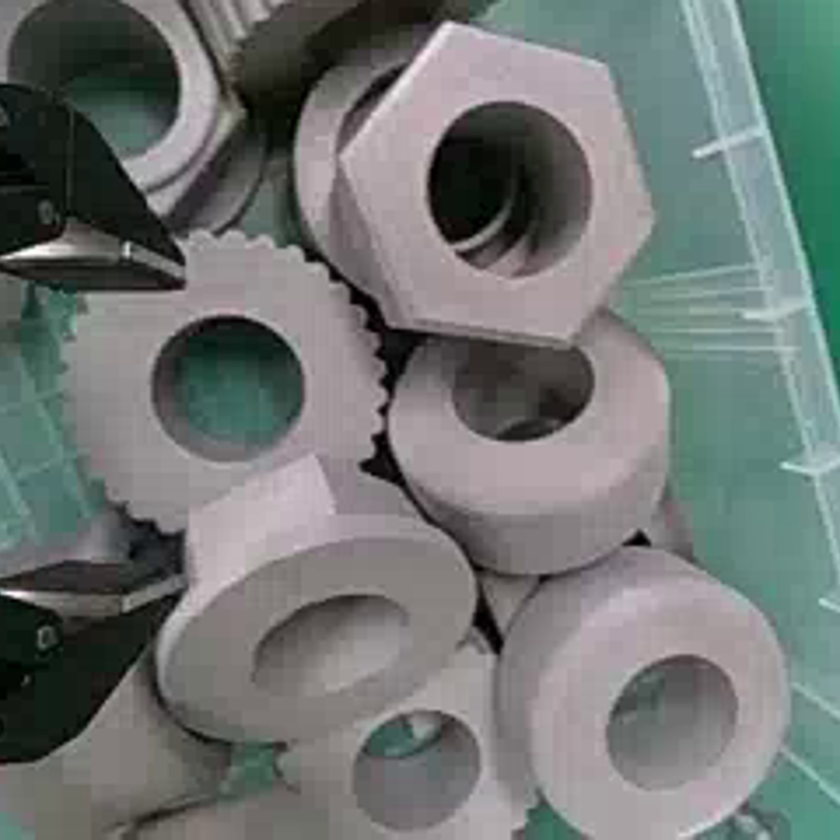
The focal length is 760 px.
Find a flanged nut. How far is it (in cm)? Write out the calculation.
Pixel: (530, 113)
Edge pixels: (339, 167), (649, 201)
Apparent span = √((649 - 339)² + (201 - 167)²) = 312 px
Actual span ≈ 9.2 cm
Depth = focal length · actual span / apparent span = 760 · 9.2 / 312 = 22.4 cm
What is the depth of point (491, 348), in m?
0.276
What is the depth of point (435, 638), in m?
0.257
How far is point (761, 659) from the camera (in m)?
0.261
